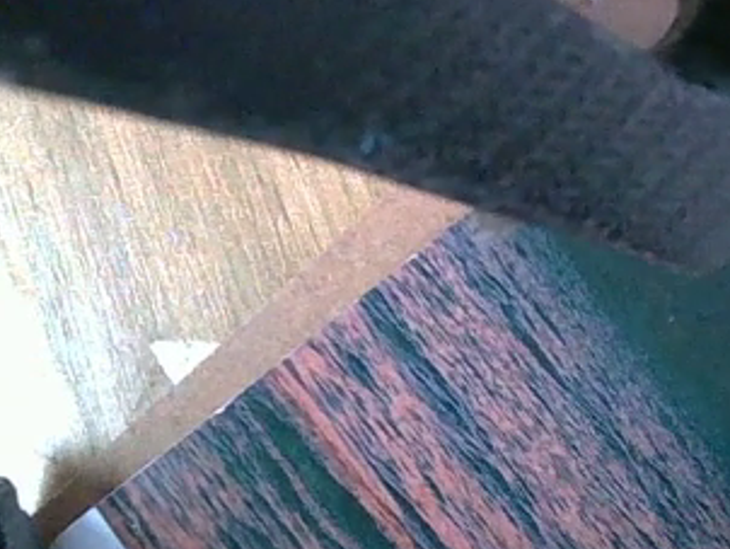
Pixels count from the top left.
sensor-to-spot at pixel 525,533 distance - 4 inches.
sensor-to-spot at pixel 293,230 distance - 4 inches.
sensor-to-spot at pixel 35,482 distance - 4 inches.
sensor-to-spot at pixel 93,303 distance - 4 inches.
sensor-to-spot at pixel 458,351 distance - 4 inches.
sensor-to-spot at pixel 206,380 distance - 4 inches.
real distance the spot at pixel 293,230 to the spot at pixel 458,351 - 1 inch.
